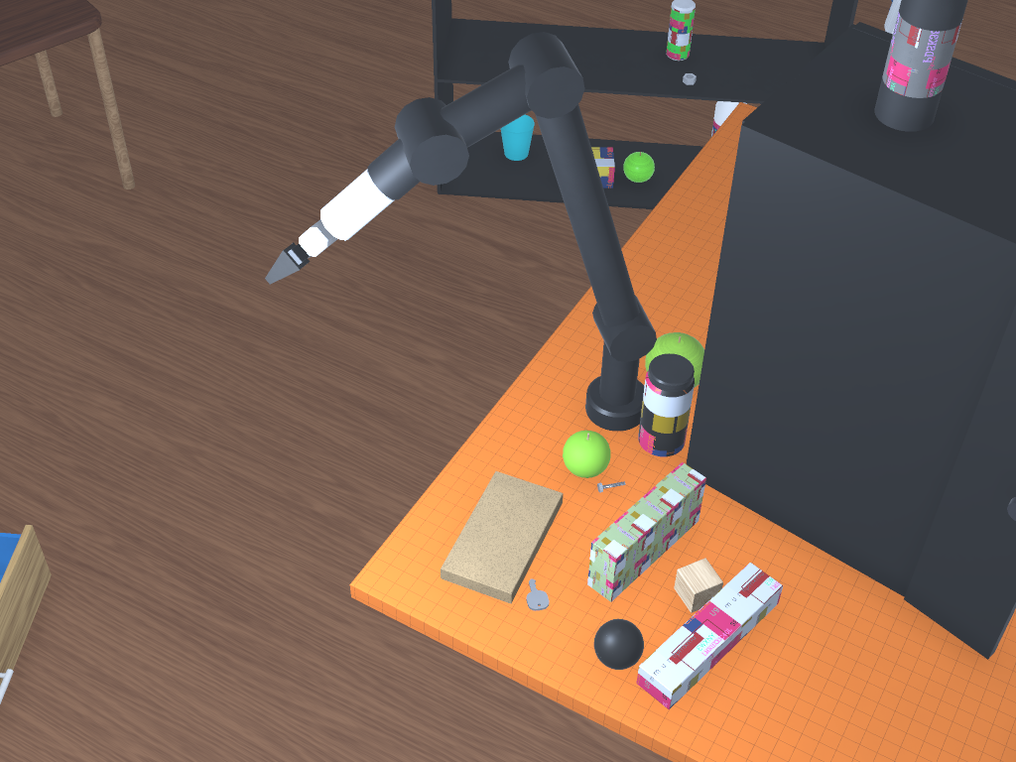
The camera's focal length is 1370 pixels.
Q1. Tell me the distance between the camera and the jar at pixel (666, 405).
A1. 5.6ft

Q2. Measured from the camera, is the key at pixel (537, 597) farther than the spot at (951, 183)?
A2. yes

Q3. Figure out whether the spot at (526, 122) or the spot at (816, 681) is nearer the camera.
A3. the spot at (816, 681)

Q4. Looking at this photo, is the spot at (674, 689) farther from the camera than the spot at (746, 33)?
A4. no

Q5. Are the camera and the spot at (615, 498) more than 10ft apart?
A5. no

